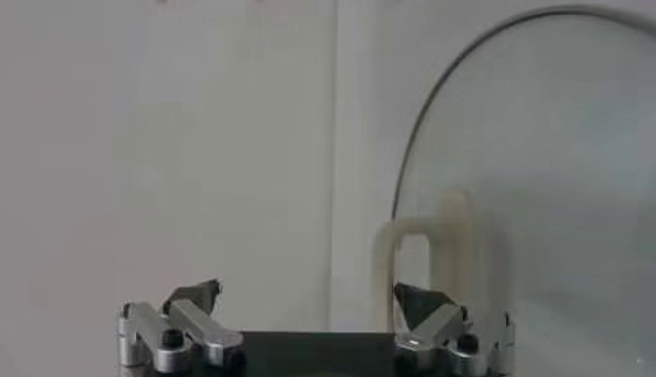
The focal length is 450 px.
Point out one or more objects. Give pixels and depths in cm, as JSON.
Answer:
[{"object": "cover", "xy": [588, 199], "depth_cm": 20.4}]

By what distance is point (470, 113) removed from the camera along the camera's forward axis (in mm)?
287

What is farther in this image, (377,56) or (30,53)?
(30,53)

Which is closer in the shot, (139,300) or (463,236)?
(463,236)

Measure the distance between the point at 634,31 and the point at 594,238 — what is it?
0.277 ft

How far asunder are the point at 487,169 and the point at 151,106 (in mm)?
434

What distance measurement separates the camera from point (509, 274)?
252 millimetres

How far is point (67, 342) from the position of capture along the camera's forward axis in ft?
1.76

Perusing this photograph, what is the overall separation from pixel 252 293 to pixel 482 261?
362 millimetres

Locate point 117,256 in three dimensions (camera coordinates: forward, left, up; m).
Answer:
(0.547, 0.267, -0.086)

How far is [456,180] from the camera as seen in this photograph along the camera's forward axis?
302 millimetres

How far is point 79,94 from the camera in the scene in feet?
1.76

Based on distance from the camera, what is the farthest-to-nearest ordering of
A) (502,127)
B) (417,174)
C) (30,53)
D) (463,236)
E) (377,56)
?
(30,53) > (377,56) > (417,174) > (463,236) > (502,127)

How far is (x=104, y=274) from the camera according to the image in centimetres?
54.5

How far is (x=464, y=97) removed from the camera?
29.4 centimetres

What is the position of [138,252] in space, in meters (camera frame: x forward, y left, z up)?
(0.552, 0.242, -0.081)

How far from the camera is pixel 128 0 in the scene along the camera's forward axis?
544 millimetres

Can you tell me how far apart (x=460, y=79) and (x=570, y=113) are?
9.4 cm
